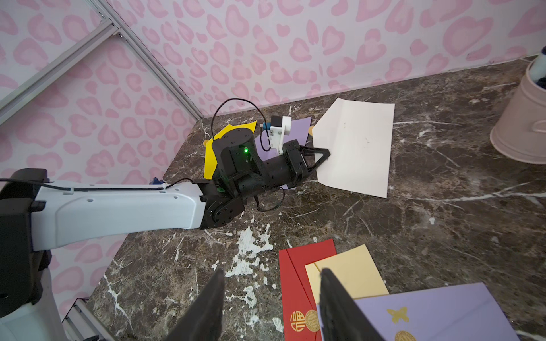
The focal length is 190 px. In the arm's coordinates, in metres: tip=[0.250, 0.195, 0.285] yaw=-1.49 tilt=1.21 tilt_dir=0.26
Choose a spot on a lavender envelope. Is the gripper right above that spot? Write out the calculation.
Lavender envelope: pixel (457, 313)
Going straight down, the gripper lands at: (352, 325)
Offset right in the picture ~ 0.131 m
Offset up in the picture ~ 0.009 m
Picture right, in the arm's axes = (cos(yaw), sin(yaw)) = (cos(-1.49), sin(-1.49)) = (0.081, -0.997)
Picture up, in the arm's axes = (-sin(yaw), cos(yaw)) = (0.997, 0.081)
Move = offset right * picture right + offset up * picture up = 0.131 * (0.081, -0.997) + 0.009 * (0.997, 0.081) = (0.020, -0.130) m
Goal = tip + move = (0.250, 0.195) + (0.020, -0.130) = (0.270, 0.065) m
Distance to move = sqrt(0.020**2 + (-0.130)**2) = 0.132 m
Lined up (within 0.02 m)? 0.132 >= 0.02, so no
